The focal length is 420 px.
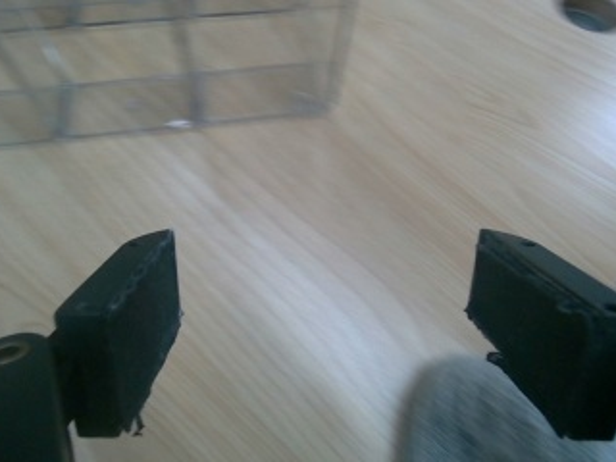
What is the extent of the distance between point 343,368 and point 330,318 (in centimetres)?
2.3

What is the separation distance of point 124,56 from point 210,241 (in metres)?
0.149

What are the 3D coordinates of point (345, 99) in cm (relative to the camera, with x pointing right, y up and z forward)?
(2.3, 8.2, 26.3)

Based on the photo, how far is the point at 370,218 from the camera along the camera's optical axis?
0.740ft

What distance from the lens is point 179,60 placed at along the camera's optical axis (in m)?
0.268

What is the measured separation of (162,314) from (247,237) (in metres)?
0.130

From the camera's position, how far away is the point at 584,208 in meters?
0.239

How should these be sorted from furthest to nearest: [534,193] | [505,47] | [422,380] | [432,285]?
[505,47], [534,193], [432,285], [422,380]

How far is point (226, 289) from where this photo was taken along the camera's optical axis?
20.1 cm

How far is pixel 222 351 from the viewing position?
18.8cm

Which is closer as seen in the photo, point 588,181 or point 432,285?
point 432,285

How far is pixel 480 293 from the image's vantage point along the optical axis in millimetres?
97

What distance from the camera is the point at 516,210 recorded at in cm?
23.5

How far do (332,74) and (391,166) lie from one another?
0.078 metres

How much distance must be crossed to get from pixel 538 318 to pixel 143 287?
73 millimetres

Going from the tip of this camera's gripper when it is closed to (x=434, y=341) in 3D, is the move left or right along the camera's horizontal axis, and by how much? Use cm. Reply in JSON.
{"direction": "right", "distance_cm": 5.5}

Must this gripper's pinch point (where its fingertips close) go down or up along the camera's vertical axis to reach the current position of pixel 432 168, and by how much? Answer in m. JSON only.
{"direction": "up", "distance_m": 0.042}

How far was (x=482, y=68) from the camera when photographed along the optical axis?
28.5cm

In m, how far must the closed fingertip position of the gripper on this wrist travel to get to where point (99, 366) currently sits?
0.062

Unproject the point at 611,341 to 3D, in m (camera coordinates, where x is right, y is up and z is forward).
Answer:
(0.047, -0.017, 0.067)

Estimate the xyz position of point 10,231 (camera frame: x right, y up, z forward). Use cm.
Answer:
(-15.2, -0.1, 20.6)

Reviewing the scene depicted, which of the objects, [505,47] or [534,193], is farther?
[505,47]

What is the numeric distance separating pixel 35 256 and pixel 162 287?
6.15 inches

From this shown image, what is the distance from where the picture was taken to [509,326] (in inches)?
3.43

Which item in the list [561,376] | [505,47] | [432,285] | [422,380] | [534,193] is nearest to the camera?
[561,376]

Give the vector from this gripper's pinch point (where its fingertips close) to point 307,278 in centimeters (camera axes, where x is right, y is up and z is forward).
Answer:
(-0.4, -1.7, 9.5)
